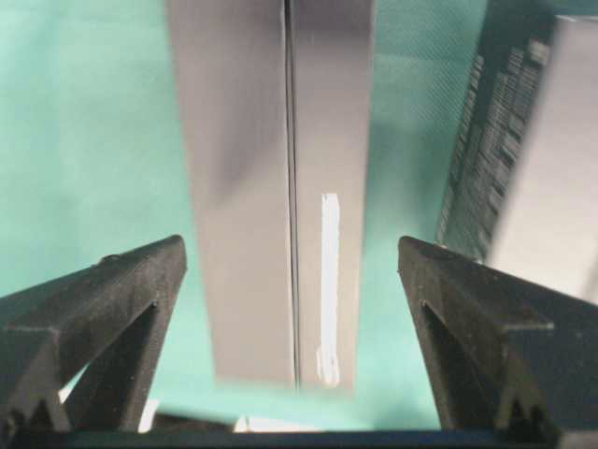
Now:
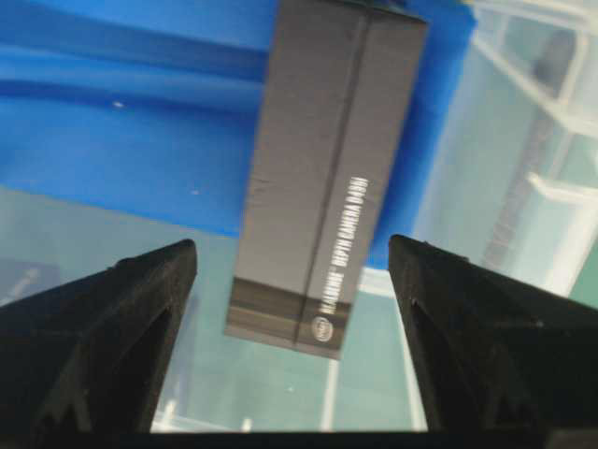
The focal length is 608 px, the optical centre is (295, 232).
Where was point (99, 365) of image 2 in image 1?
on the gripper
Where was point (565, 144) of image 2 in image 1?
out of view
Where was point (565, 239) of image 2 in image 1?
out of view
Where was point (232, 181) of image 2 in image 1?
out of view
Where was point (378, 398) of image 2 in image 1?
out of view
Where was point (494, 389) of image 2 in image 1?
on the gripper
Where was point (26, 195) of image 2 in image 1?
out of view
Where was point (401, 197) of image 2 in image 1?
out of view
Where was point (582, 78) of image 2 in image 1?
out of view
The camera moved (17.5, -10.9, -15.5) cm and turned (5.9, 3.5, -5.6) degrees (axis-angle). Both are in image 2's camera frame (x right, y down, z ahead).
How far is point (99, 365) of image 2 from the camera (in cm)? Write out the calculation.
Match in image 1: it moves with the camera, so can't triangulate
Depth by eye ~ 10.2 cm
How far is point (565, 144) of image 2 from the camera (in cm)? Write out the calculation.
Match in image 1: out of view, so can't triangulate
Depth by eye ~ 18.1 cm
